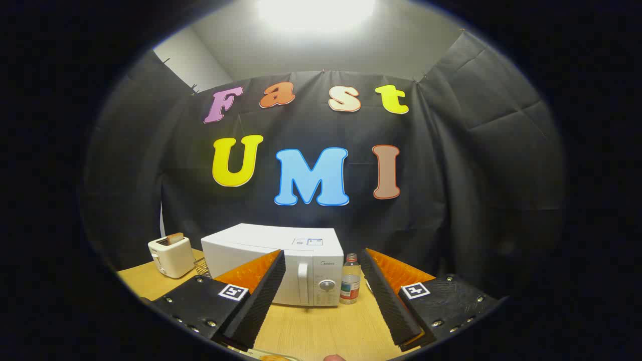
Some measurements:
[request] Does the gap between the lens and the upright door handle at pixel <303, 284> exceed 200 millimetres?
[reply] Yes.
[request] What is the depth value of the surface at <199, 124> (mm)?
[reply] 783
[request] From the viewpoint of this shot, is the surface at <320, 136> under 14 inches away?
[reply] No.
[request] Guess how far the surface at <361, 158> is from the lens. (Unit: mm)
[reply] 754
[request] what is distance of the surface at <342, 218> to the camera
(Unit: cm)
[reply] 73.0
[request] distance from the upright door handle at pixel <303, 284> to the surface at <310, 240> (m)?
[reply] 0.144
